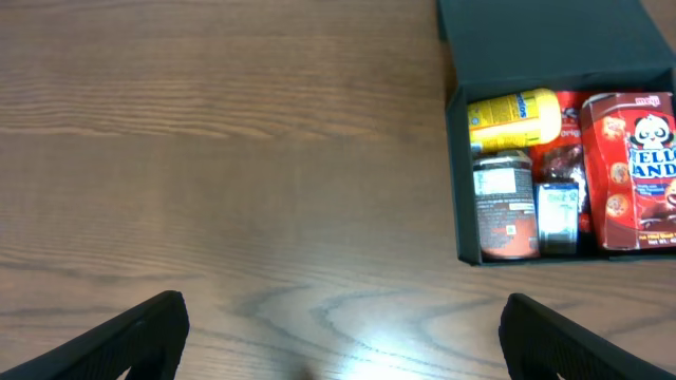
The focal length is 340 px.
- How far does point (575, 357) lie from the point of view of this shot?
[A] 19.3 cm
[B] 6.4 cm
[C] 33.4 cm
[D] 11.1 cm
- [B] 6.4 cm
- How far back from the lens is point (68, 296)?
[A] 46.1 cm
[B] 28.5 cm
- [A] 46.1 cm
- Can you tell how far point (551, 232) is from the camera?
[A] 139.0 cm
[B] 69.8 cm
[C] 35.0 cm
- [C] 35.0 cm
- Which object has the greater depth, point (364, 258) or point (653, 121)?
[A] point (364, 258)
[B] point (653, 121)
- [A] point (364, 258)
- How far does point (575, 357) sit from point (364, 258)?
[A] 18.5 cm
[B] 35.5 cm
[C] 68.0 cm
[D] 9.6 cm
- [B] 35.5 cm
- What's the as-the-crow-flies distance from point (653, 121) to point (551, 232)?
[A] 27.0 cm
[B] 13.1 cm
- [B] 13.1 cm
